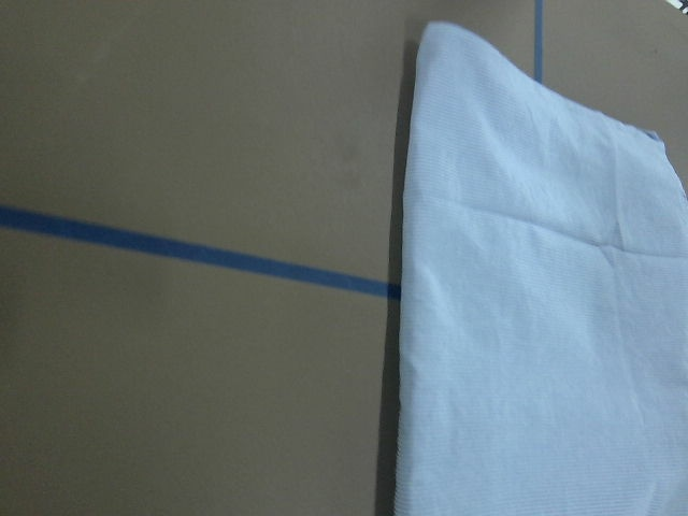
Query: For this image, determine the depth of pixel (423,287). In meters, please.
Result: 0.258
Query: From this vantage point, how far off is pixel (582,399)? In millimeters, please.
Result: 301
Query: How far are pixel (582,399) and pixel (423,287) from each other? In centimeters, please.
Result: 13.1
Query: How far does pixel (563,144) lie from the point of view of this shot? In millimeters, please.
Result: 344
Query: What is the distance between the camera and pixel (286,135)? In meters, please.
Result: 0.246
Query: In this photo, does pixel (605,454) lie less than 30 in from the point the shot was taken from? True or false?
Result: True
